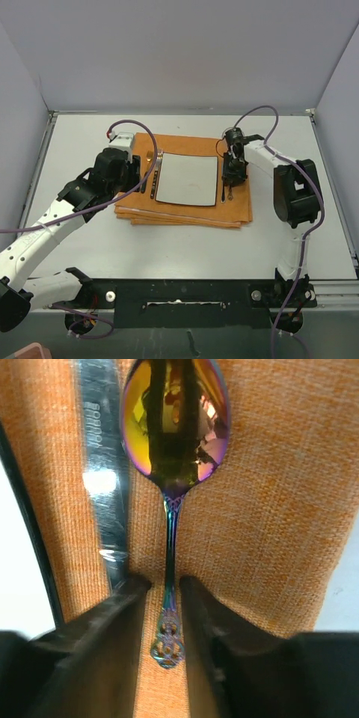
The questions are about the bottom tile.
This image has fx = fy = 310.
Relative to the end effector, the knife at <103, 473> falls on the left.
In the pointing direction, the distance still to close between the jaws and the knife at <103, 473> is 13 mm.
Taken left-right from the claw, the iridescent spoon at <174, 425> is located 5 mm right.
